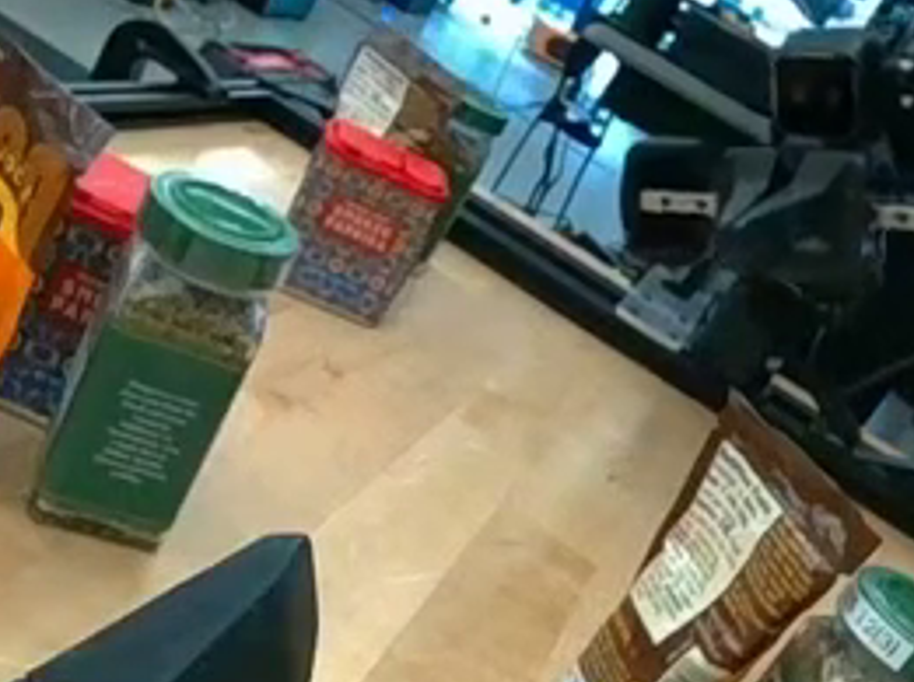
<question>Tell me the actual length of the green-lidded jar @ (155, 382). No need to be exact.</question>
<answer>around 11 centimeters</answer>
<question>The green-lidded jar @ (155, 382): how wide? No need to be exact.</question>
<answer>around 4 centimeters</answer>
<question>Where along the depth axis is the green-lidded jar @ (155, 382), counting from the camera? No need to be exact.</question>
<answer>around 32 centimeters</answer>
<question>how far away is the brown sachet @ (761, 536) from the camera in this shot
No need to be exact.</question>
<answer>around 34 centimeters</answer>
